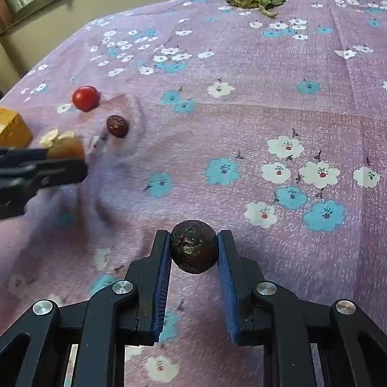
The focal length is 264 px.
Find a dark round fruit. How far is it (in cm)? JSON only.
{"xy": [194, 246], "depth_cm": 10.8}
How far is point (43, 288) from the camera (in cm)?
16.0
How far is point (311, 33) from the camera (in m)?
0.295
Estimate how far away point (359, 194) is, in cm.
14.5
